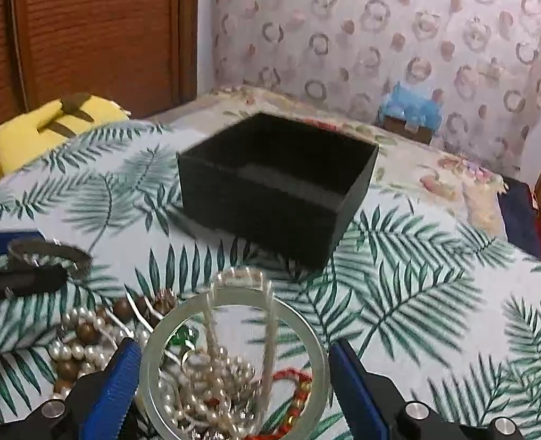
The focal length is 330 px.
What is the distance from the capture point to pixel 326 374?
10.8cm

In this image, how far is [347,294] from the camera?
217mm

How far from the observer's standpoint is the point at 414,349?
185 millimetres

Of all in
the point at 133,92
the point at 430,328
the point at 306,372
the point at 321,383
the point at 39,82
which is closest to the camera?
the point at 321,383

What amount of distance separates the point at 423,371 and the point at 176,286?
17.0cm

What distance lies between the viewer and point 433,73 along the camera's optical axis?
168.4 cm

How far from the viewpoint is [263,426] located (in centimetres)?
14.1

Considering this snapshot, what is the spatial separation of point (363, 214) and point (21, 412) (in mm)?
305

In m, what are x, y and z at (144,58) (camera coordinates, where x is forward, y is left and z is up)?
(1.086, 0.456, 0.633)

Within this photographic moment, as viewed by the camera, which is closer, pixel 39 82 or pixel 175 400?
pixel 175 400

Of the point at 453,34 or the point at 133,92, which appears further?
the point at 453,34

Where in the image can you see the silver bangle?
(67, 251)

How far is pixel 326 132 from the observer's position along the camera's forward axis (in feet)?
0.989

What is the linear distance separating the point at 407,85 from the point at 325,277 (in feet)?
6.484

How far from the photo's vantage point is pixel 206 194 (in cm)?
24.5

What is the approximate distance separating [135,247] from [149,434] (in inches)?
5.66

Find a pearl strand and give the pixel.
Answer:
(240,277)

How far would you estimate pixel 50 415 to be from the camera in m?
0.057

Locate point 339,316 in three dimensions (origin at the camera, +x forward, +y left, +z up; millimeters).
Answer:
(202, -46, -61)
